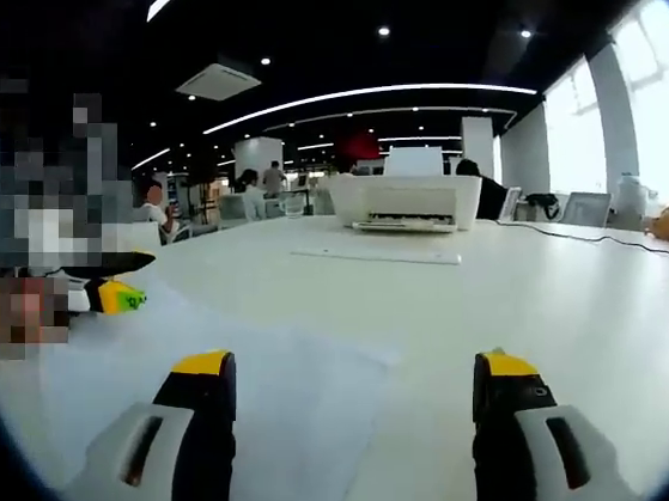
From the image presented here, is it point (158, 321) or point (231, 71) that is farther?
point (231, 71)

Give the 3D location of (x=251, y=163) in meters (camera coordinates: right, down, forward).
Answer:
(-1.925, -1.985, 5.351)

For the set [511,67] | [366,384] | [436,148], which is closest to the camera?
[366,384]

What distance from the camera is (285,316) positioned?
0.230 metres

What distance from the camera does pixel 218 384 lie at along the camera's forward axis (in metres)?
0.077

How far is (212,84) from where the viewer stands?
2.520m

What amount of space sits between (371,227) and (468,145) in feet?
17.112

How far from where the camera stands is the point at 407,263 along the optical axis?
0.375m

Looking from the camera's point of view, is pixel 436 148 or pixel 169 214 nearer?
pixel 436 148

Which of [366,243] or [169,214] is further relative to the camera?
[169,214]

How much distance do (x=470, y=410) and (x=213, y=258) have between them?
47.8 centimetres

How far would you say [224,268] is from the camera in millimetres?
391

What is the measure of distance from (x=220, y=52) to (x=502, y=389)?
3.435 metres

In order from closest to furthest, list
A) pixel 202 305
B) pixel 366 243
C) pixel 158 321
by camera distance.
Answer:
pixel 158 321 → pixel 202 305 → pixel 366 243

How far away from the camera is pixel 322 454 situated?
88 mm

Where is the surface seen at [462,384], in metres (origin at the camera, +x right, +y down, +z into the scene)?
(0.076, 0.083, 0.123)

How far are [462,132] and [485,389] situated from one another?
5798 millimetres

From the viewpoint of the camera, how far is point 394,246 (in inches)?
18.95

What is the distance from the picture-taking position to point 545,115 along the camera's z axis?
2649mm

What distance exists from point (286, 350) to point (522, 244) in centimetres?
51.8

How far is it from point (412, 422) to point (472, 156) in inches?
222.24

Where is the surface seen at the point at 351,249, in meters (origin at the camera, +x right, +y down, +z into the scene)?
(0.032, -0.002, 0.482)

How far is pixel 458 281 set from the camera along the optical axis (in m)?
0.284
